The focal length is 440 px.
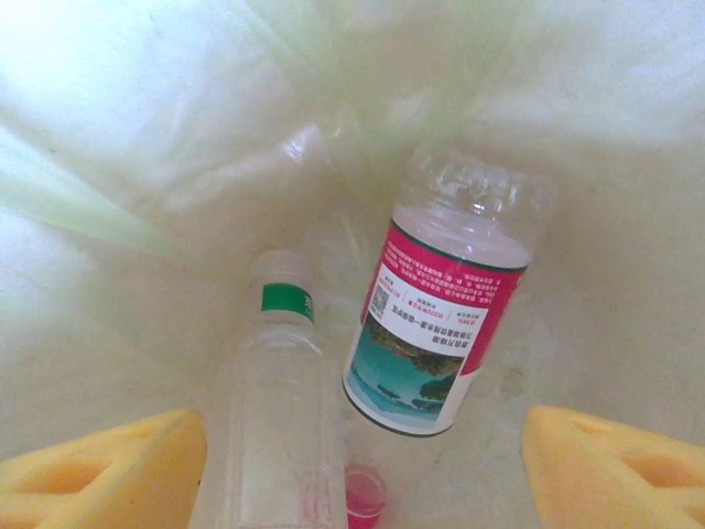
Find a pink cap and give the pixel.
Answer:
(364,494)

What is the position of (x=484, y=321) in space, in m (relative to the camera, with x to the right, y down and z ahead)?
(0.054, 0.021, 0.177)

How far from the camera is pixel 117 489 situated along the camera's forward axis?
62 millimetres

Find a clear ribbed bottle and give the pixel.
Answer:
(441,320)

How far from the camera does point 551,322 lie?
266mm

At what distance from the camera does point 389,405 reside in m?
0.197

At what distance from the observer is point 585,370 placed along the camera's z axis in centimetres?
26.3

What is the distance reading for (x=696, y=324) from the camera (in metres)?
0.253

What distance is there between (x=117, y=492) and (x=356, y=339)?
153mm

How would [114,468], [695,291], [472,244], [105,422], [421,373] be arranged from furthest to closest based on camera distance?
[105,422], [695,291], [421,373], [472,244], [114,468]

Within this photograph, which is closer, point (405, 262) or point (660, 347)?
point (405, 262)

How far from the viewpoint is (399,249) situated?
0.179m

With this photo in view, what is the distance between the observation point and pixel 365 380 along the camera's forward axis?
202mm

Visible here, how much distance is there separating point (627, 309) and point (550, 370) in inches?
2.30

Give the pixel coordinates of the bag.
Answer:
(132, 132)

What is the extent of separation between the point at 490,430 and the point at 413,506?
0.071 meters

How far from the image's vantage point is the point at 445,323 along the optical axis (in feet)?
0.578

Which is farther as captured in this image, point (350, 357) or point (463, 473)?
point (463, 473)

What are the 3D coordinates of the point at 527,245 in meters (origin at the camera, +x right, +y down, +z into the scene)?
(0.071, -0.010, 0.176)
